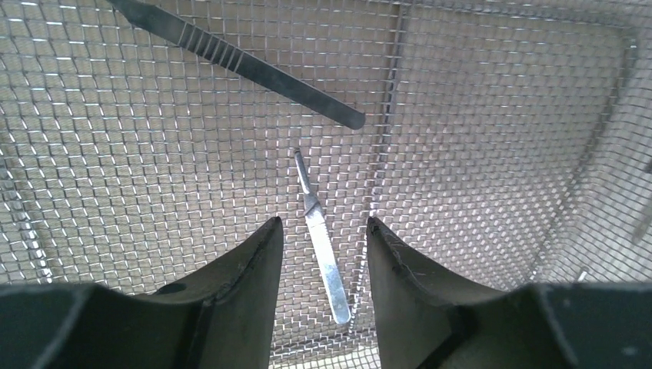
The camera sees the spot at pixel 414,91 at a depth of 16.0 cm.
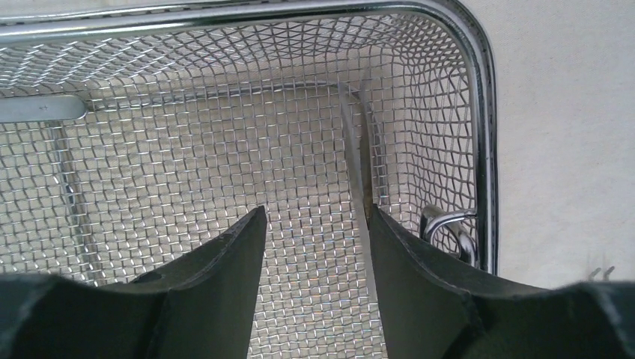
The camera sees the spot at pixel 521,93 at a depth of 16.1 cm.
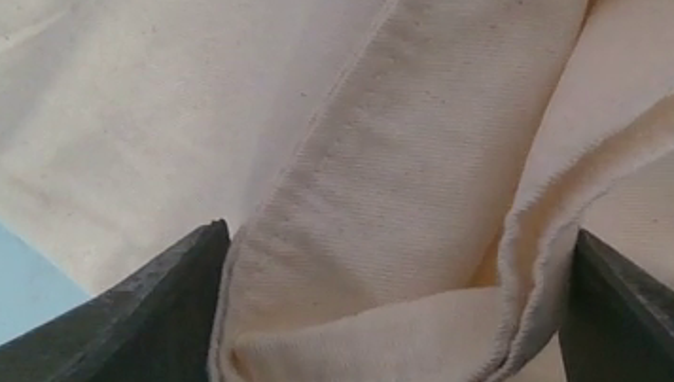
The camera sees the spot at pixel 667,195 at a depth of 17.1 cm.
